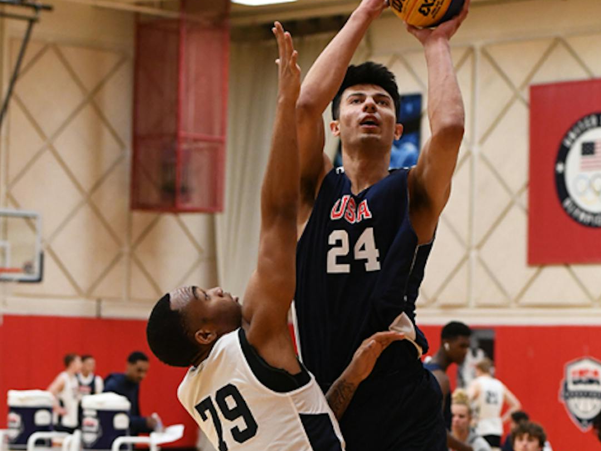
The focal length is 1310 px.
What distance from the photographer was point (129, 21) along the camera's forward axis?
18.8 m

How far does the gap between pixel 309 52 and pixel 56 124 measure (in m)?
3.67

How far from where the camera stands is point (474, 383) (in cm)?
1363

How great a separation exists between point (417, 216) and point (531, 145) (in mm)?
13112

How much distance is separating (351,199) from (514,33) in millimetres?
13557

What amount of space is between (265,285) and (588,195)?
1299cm

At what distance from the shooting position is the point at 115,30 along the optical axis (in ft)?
61.1

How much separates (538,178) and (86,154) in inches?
246

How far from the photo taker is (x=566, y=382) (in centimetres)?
1595

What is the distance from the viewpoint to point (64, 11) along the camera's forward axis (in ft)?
59.5

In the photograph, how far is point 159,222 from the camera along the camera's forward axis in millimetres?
18933

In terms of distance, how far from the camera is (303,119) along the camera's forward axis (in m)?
3.79

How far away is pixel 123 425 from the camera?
11.1 metres

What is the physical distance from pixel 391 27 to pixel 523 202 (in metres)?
3.22

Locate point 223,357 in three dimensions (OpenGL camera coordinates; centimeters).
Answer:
(-21, -36, -358)

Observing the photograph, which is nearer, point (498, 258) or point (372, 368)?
point (372, 368)

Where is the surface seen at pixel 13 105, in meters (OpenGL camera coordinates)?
(-3.83, 1.60, -17.62)

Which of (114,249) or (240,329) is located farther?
(114,249)

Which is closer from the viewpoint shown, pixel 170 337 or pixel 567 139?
pixel 170 337

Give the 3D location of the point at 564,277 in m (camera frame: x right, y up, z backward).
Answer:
(3.30, -0.64, -16.30)

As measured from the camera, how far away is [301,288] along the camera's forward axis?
391 cm
